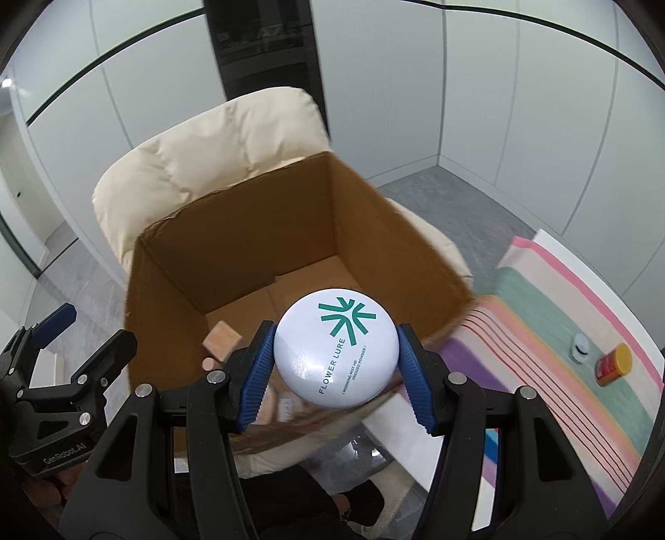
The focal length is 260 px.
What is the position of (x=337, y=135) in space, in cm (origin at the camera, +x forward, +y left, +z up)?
(103.1, -1.8, 55.8)

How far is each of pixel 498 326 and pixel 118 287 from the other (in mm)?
1710

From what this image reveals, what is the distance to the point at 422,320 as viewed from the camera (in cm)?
28.3

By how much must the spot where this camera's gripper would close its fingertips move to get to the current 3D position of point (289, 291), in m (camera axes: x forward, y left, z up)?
(0.313, 0.078, -0.016)

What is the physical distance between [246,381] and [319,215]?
1.150ft

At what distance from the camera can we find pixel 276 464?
285 mm

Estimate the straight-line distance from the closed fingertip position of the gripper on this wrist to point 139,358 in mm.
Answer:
201

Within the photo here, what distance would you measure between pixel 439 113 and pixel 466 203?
1.804 feet

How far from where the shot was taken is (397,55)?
2.800ft

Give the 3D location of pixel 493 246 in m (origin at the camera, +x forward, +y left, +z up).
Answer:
(1.011, -0.732, 0.071)

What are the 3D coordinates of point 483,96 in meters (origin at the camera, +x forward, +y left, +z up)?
(0.912, -0.748, 0.821)

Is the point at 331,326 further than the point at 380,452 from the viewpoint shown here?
No

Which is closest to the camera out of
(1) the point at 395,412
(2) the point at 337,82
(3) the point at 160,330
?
(3) the point at 160,330

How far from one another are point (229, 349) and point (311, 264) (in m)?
0.218

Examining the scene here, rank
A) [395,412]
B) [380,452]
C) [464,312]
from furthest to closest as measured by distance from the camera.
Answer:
[380,452]
[395,412]
[464,312]

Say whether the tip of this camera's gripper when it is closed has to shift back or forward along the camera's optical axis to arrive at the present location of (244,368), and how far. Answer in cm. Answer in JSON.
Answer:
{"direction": "back", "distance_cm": 5.0}

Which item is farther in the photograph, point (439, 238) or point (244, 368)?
point (439, 238)

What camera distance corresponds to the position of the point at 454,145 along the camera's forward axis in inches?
50.24

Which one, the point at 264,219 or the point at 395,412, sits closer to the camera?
the point at 395,412

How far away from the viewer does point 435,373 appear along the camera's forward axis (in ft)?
0.252

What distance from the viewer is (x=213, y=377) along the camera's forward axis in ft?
0.236

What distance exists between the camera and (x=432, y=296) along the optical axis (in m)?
0.243

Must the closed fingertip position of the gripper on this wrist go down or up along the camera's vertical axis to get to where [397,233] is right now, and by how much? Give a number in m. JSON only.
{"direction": "up", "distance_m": 0.067}

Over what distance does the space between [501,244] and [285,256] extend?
1045 mm

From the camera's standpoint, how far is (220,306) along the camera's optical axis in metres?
0.438

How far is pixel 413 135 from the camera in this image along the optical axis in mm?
1231

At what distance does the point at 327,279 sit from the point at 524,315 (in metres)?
0.352
